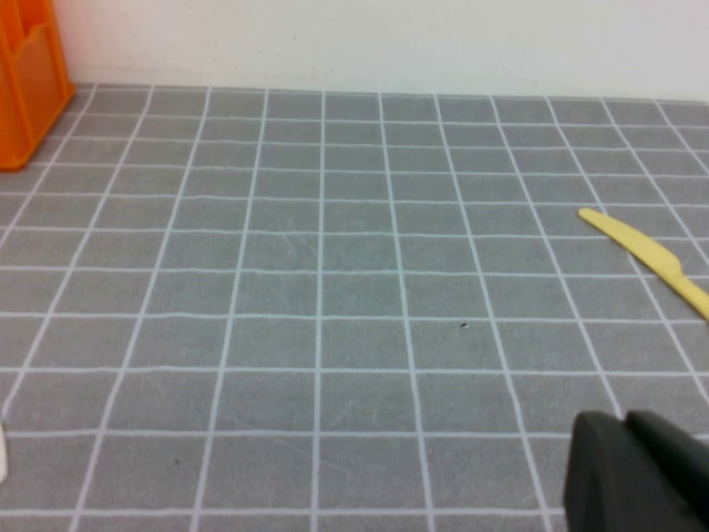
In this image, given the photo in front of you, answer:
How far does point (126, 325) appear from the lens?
14.12 inches

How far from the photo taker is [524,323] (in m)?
0.369

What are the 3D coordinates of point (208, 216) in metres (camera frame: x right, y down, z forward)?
(-0.092, -0.044, 0.437)

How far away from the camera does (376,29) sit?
0.549m

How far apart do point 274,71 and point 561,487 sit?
0.420m

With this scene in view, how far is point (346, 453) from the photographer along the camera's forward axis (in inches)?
11.84

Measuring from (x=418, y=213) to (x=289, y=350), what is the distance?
0.493 ft

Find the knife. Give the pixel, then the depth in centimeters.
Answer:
(654, 261), 41.4 centimeters

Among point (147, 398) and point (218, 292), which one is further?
point (218, 292)

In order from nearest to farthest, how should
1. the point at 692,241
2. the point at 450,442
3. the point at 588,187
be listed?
the point at 450,442 < the point at 692,241 < the point at 588,187

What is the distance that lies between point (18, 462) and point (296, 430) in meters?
0.121

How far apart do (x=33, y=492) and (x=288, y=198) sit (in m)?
0.244

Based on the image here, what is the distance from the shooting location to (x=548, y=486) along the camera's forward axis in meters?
0.292

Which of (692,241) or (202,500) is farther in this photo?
(692,241)

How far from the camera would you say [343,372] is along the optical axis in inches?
13.26

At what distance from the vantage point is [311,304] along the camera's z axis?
375 millimetres

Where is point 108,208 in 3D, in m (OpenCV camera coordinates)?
(-0.158, -0.049, 0.439)

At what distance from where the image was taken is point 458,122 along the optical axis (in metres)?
0.545
